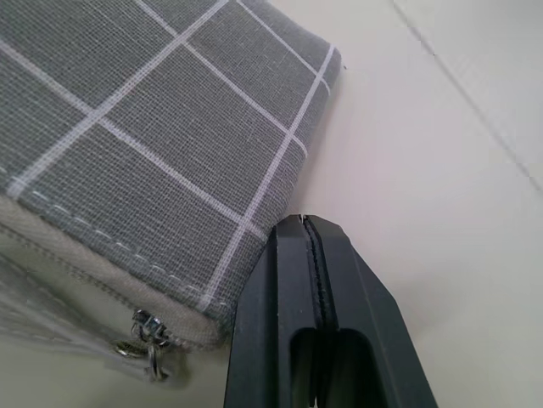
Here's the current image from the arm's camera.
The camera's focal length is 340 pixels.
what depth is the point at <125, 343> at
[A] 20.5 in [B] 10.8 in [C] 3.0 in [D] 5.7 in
[C]
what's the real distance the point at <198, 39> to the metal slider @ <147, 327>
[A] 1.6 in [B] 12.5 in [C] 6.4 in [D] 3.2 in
[D]
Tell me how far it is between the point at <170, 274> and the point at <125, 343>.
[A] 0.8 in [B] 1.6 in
[A]
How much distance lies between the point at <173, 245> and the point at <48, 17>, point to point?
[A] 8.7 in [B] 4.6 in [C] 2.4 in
[C]
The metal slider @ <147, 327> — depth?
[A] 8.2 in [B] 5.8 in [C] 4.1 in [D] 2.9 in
[D]
